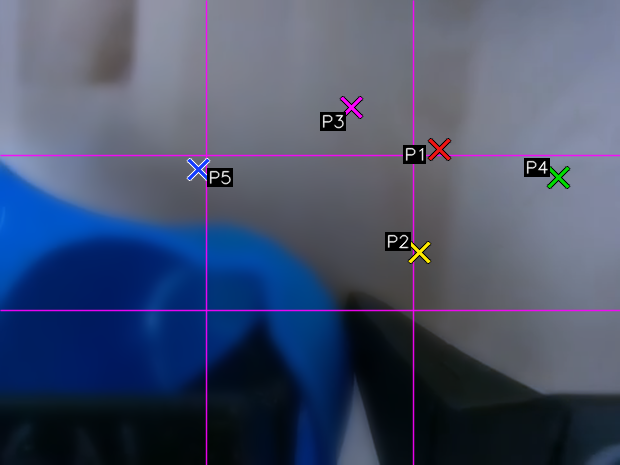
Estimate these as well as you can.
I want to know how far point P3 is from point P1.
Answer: approximately 2.3 cm
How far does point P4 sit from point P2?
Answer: approximately 3.4 cm
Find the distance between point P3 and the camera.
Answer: approximately 10.2 cm
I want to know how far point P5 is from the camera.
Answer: approximately 11.4 cm
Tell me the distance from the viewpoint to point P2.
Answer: approximately 10.2 cm
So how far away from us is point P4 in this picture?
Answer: approximately 9.3 cm
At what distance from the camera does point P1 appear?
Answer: approximately 9.8 cm
